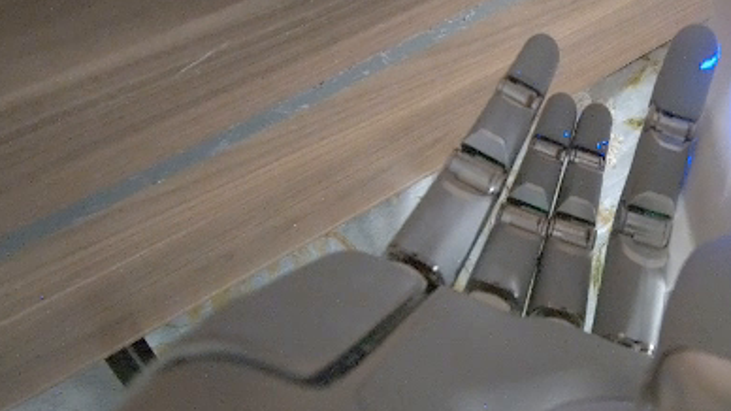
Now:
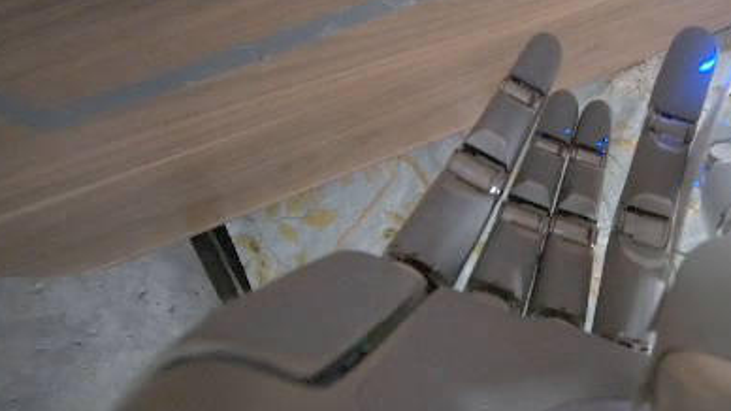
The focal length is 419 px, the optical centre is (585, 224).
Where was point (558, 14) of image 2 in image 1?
[457, 86]
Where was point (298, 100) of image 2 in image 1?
[203, 210]
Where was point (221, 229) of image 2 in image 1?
[139, 342]
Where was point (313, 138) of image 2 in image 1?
[227, 238]
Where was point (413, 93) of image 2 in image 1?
[326, 178]
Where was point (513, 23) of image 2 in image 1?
[414, 101]
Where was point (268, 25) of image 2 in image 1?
[157, 154]
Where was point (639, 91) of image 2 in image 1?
hidden
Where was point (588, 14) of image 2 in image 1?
[488, 79]
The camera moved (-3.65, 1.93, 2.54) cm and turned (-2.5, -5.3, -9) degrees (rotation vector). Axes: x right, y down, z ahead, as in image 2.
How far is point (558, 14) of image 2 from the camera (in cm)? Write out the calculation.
Same point in image 1: (457, 86)
Lens distortion: small, but non-square pixels can throw off triangulation
Depth by eye ≈ 36.1 cm
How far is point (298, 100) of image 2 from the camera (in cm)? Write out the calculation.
Same point in image 1: (203, 210)
Lens distortion: small, but non-square pixels can throw off triangulation
Depth by eye ≈ 32.0 cm
